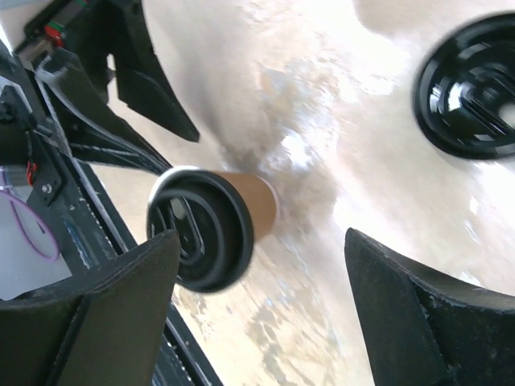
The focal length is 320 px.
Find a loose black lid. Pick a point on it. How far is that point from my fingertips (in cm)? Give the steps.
Where the fingertips would meet: at (260, 236), depth ≈ 14.9 cm
Loose black lid: at (471, 88), depth ≈ 21.0 cm
Ahead = object depth − fingertip depth = 21.0 − 14.9 = 6.1 cm
Right of the fingertips ≈ 14.1 cm
Down from the fingertips ≈ -9.1 cm
Straight-line distance = √(ahead² + right² + down²) = √(6.1² + 14.1² + (-9.1)²) = 17.9 cm
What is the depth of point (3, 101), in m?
0.50
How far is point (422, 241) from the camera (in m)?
0.24
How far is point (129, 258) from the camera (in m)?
0.10
